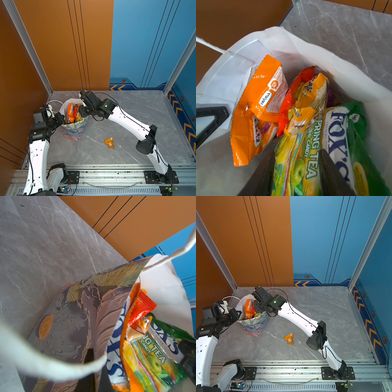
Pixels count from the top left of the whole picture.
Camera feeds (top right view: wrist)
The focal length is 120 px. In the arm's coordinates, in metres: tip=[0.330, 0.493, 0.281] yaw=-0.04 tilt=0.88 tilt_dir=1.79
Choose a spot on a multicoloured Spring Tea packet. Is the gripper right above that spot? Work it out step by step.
Multicoloured Spring Tea packet: at (296, 167)
Going straight down, the gripper lands at: (307, 152)
Error right in the picture ~ -0.012 m
Error up in the picture ~ -0.015 m
Picture right, in the arm's axes = (cos(yaw), sin(yaw)) = (cos(-0.04), sin(-0.04)) = (0.999, -0.040)
Picture up, in the arm's axes = (-sin(yaw), cos(yaw)) = (0.040, 0.999)
Move = error right * picture right + error up * picture up = -0.012 * (0.999, -0.040) + (-0.015) * (0.040, 0.999) = (-0.013, -0.015) m
Target = tip + move = (0.330, 0.493) + (-0.013, -0.015) = (0.317, 0.478) m
Distance to move = sqrt((-0.013)**2 + (-0.015)**2) = 0.01985 m
Lined up (within 0.02 m)? 0.01985 < 0.02, so yes
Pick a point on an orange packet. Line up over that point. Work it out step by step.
Orange packet: at (257, 95)
Going straight down, the gripper lands at: (307, 152)
Error right in the picture ~ -0.059 m
Error up in the picture ~ 0.060 m
Picture right, in the arm's axes = (cos(yaw), sin(yaw)) = (cos(-0.04), sin(-0.04)) = (0.999, -0.040)
Picture up, in the arm's axes = (-sin(yaw), cos(yaw)) = (0.040, 0.999)
Move = error right * picture right + error up * picture up = -0.059 * (0.999, -0.040) + 0.060 * (0.040, 0.999) = (-0.057, 0.062) m
Target = tip + move = (0.330, 0.493) + (-0.057, 0.062) = (0.273, 0.555) m
Distance to move = sqrt((-0.057)**2 + 0.062**2) = 0.084 m
Lined up to begin with (within 0.02 m)? 0.084 >= 0.02, so no
